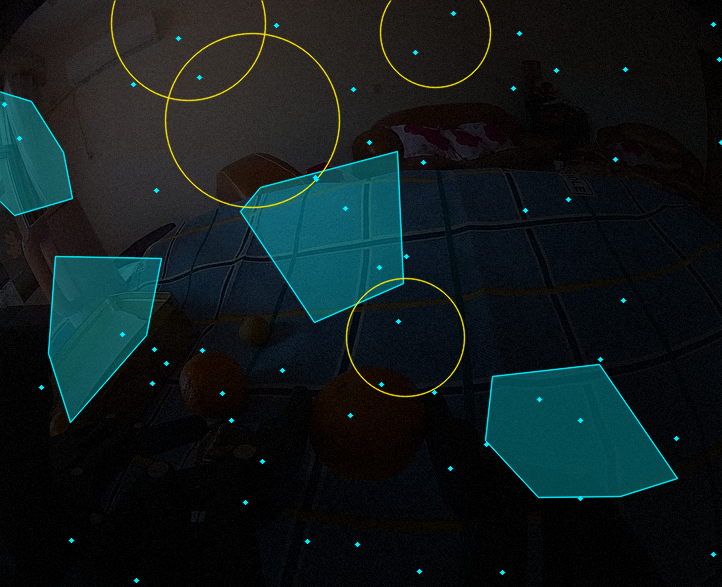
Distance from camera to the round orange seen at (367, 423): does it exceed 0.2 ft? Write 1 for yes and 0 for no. 1
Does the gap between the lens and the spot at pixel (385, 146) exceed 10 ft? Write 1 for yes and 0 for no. 0
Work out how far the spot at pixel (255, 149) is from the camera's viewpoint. I'd estimate 7.1 ft.
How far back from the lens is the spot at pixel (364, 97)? Around 7.7 ft.
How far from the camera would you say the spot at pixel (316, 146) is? About 7.8 ft.
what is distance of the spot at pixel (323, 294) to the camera It's 0.9 ft away.
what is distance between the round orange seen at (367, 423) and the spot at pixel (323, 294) Just about 0.6 ft.
